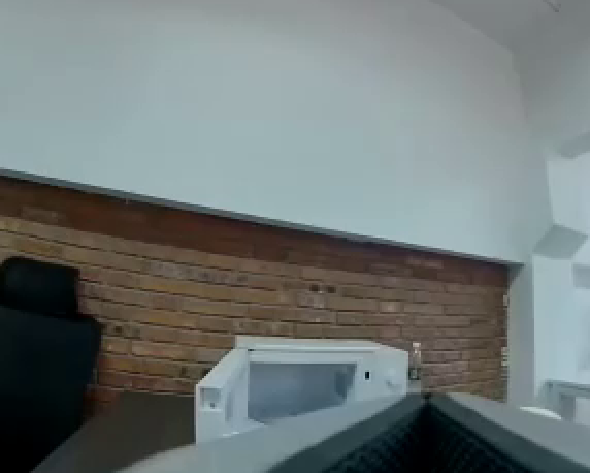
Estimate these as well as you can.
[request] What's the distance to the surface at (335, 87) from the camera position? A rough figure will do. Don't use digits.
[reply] one hundred thirty-nine centimetres
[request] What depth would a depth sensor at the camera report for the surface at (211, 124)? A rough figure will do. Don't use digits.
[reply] one hundred twenty-five centimetres
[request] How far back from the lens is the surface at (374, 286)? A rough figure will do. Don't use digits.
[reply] one hundred thirty-seven centimetres
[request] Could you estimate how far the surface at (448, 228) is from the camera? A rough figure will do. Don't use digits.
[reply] one hundred thirty-five centimetres
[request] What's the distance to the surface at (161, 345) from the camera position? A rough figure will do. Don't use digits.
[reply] one hundred nineteen centimetres
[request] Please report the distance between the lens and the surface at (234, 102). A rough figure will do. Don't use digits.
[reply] one hundred twenty-nine centimetres
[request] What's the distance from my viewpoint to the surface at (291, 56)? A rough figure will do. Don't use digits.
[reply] one hundred thirty-eight centimetres
